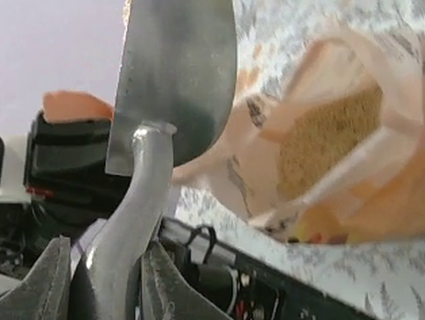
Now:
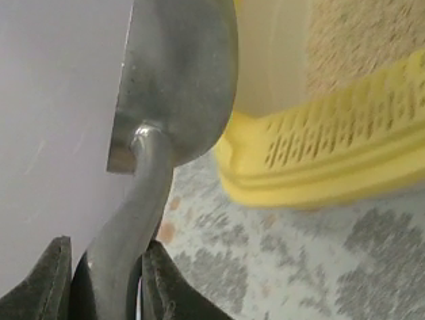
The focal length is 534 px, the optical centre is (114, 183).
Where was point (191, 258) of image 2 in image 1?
[277, 77]
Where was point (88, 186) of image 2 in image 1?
hidden
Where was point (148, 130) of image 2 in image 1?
moved
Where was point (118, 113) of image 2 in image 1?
moved
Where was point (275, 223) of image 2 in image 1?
out of view
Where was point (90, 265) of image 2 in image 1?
on the gripper
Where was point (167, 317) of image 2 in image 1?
on the gripper
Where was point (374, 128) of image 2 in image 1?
out of view
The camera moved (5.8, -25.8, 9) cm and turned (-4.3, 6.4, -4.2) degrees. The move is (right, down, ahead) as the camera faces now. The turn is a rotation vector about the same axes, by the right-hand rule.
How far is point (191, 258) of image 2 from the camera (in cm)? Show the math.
Match in image 1: (277, 77)
Lens distortion: small
Without the rotation = (277, 77) rotated by (4.3, -6.4, 4.2) degrees = (224, 48)
Disparity in y = 48 − 258 = -210 px
Pixels from centre = 48 − 183 = -135 px
Depth = (focal length × move down − pixels from centre × move ahead) ÷ disparity = (534 × (-25.8) − (-135) × 9) ÷ (-210) = (-13777.2 − (-1215)) ÷ (-210) = -12562.2 ÷ (-210) = 59.8 cm
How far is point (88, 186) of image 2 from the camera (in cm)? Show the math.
Match in image 1: hidden, so can't triangulate
Depth ≈ 84.3 cm
